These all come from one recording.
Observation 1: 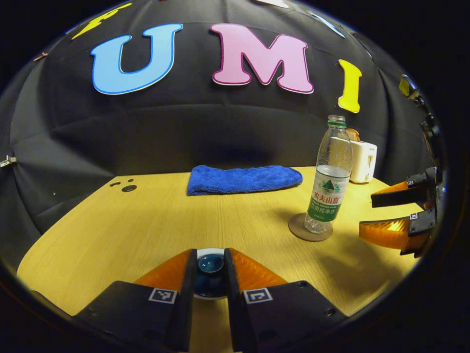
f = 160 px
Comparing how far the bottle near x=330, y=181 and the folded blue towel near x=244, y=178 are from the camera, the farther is the folded blue towel.
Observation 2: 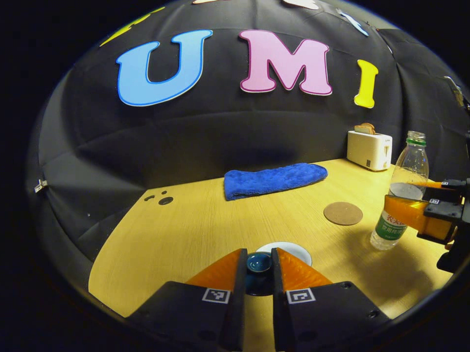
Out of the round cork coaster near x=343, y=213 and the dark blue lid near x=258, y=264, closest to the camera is the dark blue lid.
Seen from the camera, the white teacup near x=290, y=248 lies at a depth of 18 centimeters.
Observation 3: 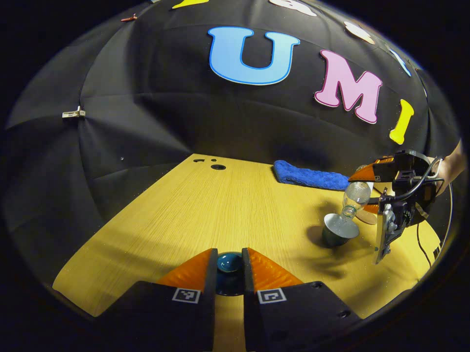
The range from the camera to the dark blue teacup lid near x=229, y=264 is 12 centimeters.
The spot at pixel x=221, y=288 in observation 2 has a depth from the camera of 7 centimeters.
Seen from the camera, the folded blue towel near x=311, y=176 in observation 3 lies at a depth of 56 centimeters.
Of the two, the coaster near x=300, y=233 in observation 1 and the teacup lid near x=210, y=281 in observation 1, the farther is the coaster.
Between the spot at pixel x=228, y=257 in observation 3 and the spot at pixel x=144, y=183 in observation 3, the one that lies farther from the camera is the spot at pixel x=144, y=183 in observation 3.
